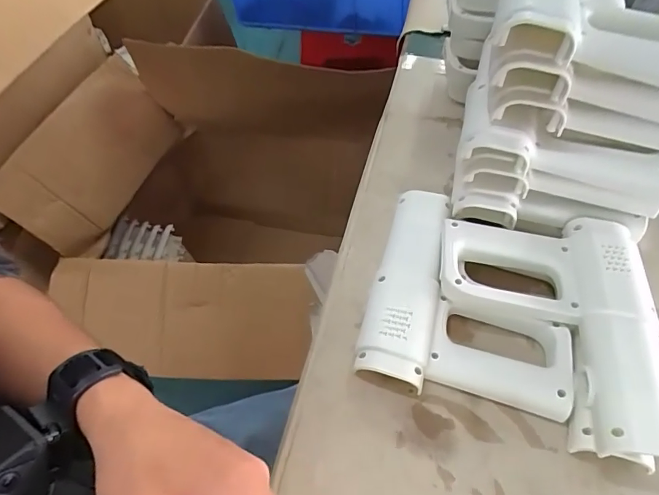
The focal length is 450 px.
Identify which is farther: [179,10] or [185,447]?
[179,10]

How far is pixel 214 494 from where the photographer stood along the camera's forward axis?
226 millimetres

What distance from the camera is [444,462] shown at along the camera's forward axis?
354 millimetres

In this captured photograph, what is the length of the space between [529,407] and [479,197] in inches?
7.74

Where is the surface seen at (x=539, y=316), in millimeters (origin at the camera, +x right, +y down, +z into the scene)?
(184, 61, 383)

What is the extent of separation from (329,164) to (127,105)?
531 millimetres

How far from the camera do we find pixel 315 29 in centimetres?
124.3

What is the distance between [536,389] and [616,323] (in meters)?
0.083

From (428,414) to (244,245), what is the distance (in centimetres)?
119.8

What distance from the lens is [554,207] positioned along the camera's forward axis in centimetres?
42.7

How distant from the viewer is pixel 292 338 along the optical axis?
2.670 feet

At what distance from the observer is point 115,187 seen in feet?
3.373

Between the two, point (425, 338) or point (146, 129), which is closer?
point (425, 338)

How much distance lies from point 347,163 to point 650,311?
1025 millimetres

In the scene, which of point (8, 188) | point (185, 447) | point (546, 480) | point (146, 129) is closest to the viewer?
point (185, 447)

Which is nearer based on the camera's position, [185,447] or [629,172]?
[185,447]

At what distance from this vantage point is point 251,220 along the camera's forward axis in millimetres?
1473

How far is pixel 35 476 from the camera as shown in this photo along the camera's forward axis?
25.5 cm

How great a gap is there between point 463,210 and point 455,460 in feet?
0.748

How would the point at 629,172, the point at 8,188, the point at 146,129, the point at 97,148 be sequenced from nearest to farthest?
the point at 629,172
the point at 8,188
the point at 97,148
the point at 146,129

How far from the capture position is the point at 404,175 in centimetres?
54.4

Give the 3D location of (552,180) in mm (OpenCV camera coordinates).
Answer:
(208, -62, 406)

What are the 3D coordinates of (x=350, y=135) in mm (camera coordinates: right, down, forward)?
(59, -308, 1238)
